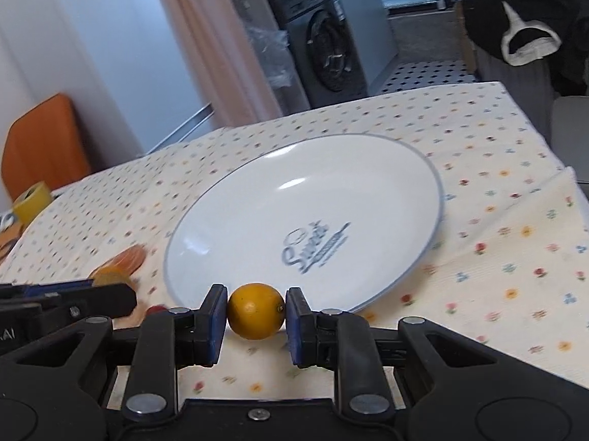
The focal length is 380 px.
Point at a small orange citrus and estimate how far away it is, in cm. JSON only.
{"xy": [256, 311], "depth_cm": 12.7}
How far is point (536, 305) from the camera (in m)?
0.17
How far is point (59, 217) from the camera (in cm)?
55.3
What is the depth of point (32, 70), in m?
1.15
